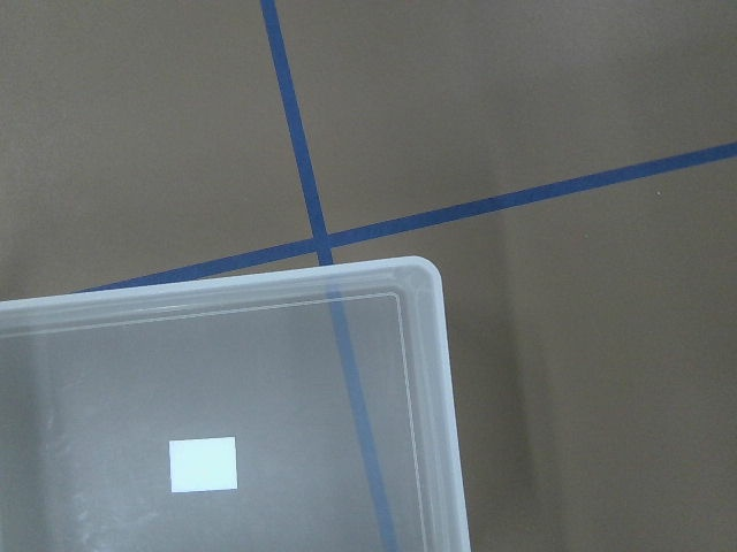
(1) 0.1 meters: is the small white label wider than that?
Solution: No
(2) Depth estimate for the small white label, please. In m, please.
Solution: Looks like 0.365 meters.
